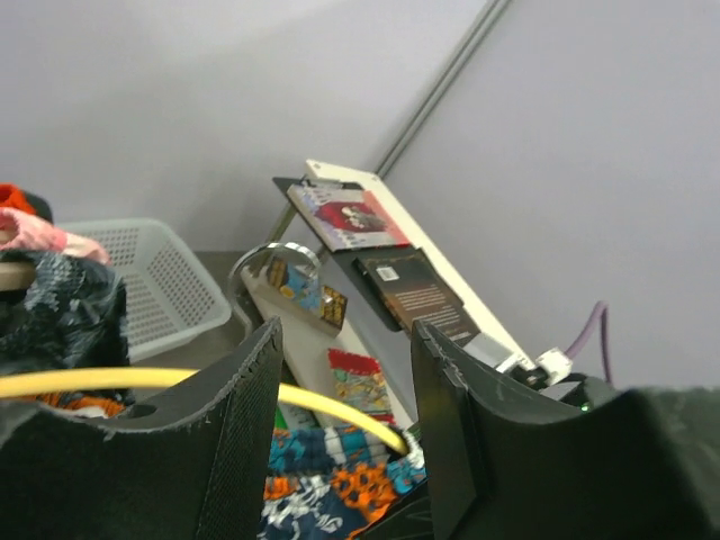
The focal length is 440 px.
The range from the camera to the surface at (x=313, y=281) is 100 cm.
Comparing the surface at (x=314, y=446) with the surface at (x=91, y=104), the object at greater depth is the surface at (x=91, y=104).
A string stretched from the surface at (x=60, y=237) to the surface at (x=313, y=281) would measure 74 cm.
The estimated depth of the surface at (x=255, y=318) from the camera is 94 cm.
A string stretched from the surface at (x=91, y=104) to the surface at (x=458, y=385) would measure 74 cm.
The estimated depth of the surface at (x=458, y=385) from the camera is 9 cm.
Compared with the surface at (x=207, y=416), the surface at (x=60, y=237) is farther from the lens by 20 cm.
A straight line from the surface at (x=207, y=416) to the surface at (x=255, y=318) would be 90 cm long.
